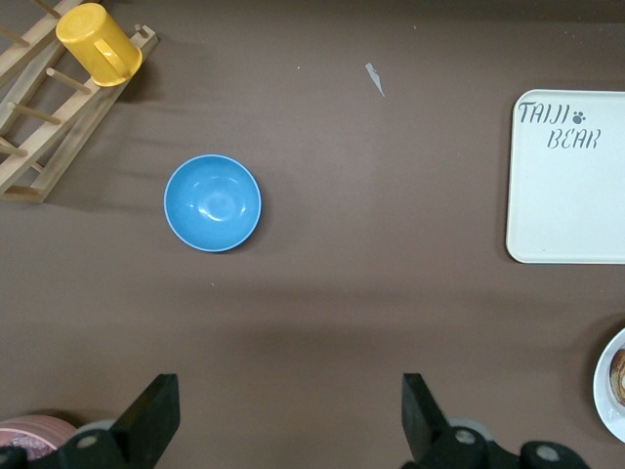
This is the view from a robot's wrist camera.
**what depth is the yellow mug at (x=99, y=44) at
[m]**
The depth is 0.449 metres.

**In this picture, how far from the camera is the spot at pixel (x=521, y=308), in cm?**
Its depth is about 60.0 centimetres.

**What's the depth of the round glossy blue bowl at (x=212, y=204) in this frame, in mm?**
Approximately 562 millimetres.

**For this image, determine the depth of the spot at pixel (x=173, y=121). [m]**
Estimated at 0.566 metres.

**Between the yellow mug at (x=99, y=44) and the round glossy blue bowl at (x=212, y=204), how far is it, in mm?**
About 239 millimetres apart.

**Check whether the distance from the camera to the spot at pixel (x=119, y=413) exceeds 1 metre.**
nope

